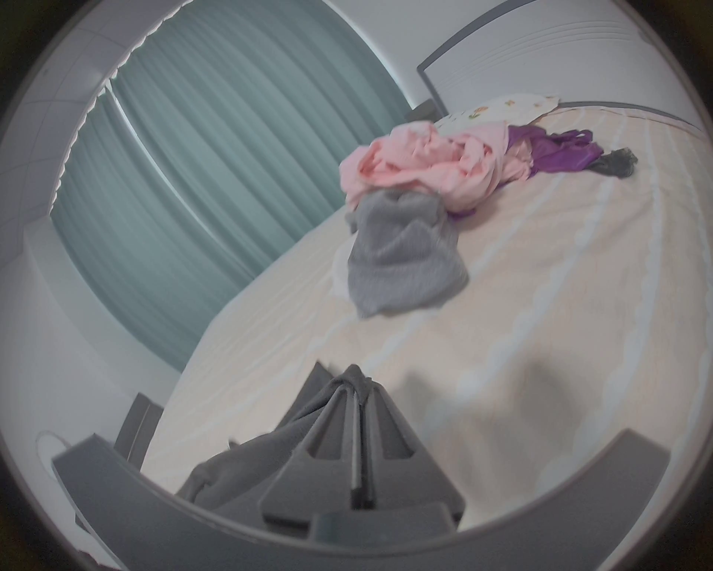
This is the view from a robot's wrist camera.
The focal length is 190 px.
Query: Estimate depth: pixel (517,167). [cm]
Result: Approximately 21.7 cm.
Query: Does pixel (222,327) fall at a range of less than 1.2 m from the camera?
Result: yes
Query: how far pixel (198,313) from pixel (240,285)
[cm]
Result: 52.4 cm or so.
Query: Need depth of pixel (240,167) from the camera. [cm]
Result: It's 101.7 cm away.
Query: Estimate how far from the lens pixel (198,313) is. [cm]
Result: I'd estimate 137.2 cm.
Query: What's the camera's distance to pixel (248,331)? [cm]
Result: Somewhere near 44.8 cm.
